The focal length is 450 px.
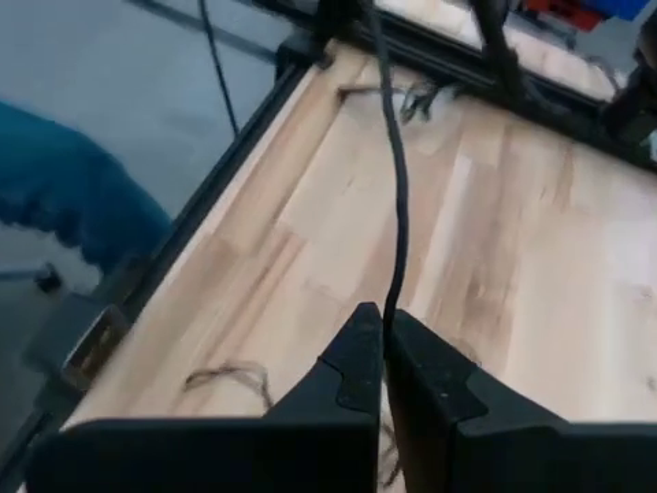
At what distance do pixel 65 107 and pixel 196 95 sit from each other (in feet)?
1.25

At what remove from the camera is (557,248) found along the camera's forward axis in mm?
423

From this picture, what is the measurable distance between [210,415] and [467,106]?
422 millimetres

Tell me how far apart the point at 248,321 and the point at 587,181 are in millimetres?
398

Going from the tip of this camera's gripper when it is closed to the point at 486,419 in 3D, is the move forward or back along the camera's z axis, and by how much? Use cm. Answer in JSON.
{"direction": "back", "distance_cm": 5.2}

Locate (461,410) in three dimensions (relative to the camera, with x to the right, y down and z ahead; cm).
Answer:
(1.8, 2.2, 6.0)

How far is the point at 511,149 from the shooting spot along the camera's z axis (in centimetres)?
48.3

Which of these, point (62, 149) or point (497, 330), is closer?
point (497, 330)

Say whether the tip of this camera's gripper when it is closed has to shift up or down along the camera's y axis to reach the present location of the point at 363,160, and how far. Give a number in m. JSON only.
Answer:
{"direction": "up", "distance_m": 0.103}

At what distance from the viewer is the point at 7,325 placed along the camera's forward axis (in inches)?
39.25

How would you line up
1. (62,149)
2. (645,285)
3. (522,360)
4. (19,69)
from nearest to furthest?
(522,360)
(645,285)
(62,149)
(19,69)

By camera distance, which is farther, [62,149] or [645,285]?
[62,149]

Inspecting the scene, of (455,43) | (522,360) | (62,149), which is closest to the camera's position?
(522,360)

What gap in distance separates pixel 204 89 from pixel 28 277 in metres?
0.80

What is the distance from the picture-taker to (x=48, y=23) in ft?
4.90

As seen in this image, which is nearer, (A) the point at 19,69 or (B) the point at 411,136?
(B) the point at 411,136

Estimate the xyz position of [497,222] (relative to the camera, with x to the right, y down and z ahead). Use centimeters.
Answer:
(16.5, -2.3, 42.6)

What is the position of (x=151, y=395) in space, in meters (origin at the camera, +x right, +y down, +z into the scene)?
(-0.117, 0.098, 0.293)

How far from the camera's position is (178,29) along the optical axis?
1.60 meters

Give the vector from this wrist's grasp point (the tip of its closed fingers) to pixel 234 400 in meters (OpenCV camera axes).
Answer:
(-0.077, 0.085, 0.192)

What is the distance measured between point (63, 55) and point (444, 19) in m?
1.35

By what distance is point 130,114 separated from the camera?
53.81 inches

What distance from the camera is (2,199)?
1.863ft

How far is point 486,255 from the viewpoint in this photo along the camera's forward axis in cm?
40.3

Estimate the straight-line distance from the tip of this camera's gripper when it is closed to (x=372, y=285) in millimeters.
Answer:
259

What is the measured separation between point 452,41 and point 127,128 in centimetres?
110.5

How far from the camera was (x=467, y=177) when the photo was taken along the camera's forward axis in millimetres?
449
